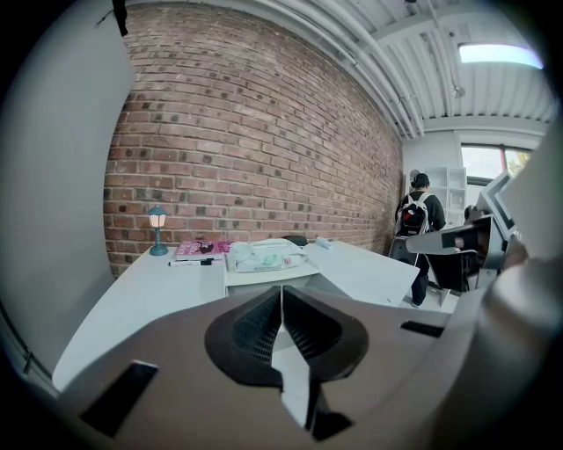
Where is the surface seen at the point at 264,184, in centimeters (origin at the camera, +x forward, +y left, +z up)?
(67.1, 8.5, 20.2)

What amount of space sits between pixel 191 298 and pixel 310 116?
1089 mm

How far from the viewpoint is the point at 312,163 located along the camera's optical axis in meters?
0.806

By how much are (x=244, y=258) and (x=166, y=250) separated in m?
0.411

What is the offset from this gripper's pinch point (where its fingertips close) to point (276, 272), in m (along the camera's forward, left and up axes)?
(0.190, 0.018, -0.061)

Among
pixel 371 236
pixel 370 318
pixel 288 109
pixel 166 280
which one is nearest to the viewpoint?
pixel 370 318

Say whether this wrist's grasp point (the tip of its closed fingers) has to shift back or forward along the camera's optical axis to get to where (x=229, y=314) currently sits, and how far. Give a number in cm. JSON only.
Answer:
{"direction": "back", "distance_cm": 4.7}

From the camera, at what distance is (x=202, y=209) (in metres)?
0.546

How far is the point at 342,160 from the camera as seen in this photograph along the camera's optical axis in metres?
0.950

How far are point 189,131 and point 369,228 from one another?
1.768 meters

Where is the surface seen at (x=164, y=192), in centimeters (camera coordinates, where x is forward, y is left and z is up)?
(45.0, 48.9, 13.1)

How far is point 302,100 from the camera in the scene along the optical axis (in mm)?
688

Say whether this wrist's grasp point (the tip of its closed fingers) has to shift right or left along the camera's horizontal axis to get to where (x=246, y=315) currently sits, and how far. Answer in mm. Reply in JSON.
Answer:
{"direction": "left", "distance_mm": 27}

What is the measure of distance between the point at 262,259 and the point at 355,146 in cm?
130.5

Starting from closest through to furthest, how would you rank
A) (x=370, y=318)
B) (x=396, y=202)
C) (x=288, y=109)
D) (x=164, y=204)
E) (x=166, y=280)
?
(x=370, y=318), (x=166, y=280), (x=164, y=204), (x=288, y=109), (x=396, y=202)

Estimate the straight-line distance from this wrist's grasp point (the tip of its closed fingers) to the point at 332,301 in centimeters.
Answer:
4.3

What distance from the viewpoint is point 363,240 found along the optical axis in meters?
1.337

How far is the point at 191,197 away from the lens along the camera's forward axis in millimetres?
512

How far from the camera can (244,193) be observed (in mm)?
628

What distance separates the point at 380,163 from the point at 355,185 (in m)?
0.718

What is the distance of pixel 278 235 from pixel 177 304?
0.595 meters

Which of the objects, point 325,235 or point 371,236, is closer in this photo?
point 325,235

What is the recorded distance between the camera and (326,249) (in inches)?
30.09

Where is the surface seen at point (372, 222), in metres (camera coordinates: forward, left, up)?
(1.392, -1.082, 0.003)

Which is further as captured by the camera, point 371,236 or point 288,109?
point 371,236

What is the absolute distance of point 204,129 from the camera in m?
0.477

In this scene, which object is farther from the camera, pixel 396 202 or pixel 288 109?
pixel 396 202
